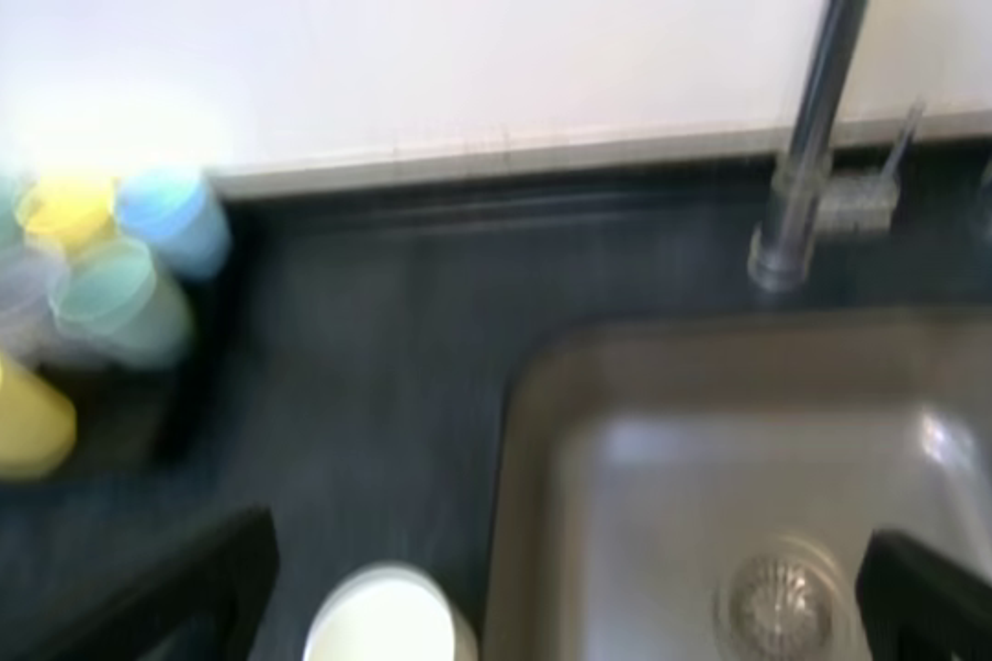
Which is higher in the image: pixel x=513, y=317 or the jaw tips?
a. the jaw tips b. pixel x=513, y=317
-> b. pixel x=513, y=317
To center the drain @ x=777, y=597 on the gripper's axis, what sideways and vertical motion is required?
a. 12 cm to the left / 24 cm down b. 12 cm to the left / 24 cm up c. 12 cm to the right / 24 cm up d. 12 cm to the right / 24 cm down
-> d. 12 cm to the right / 24 cm down
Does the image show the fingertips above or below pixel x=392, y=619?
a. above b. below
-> a. above
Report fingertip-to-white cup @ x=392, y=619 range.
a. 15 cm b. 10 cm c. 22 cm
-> c. 22 cm
